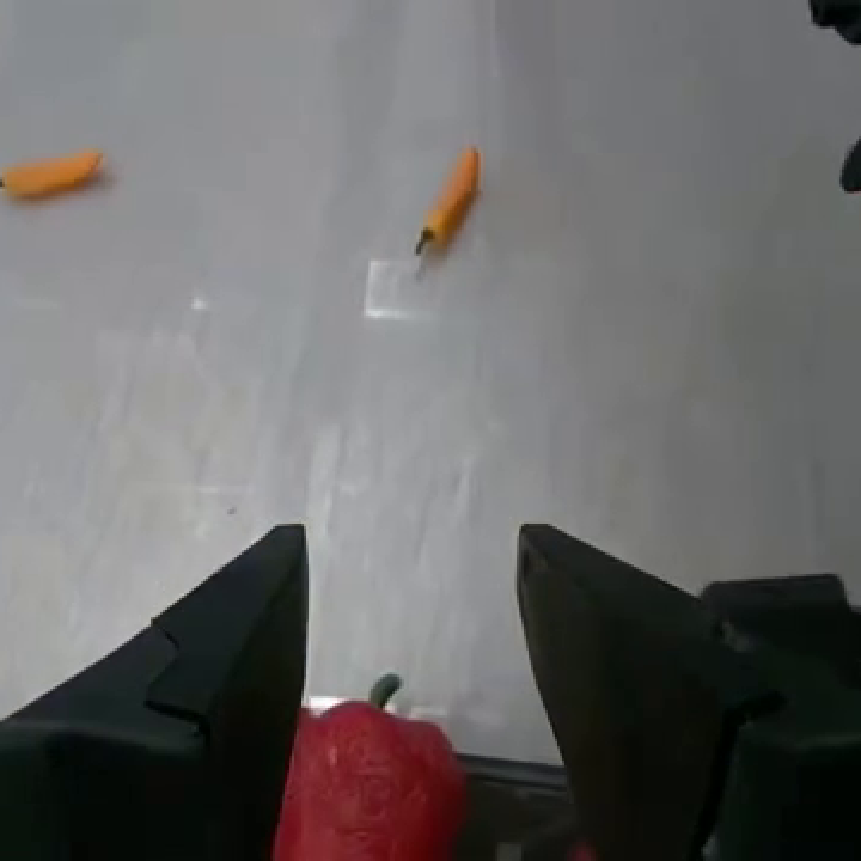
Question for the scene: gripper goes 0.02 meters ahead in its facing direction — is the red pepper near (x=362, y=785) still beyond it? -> Yep.
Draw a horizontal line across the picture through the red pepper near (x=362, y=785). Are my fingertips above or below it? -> Above.
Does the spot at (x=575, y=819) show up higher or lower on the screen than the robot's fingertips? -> Lower.
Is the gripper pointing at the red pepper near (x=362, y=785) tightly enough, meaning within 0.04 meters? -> Nope.
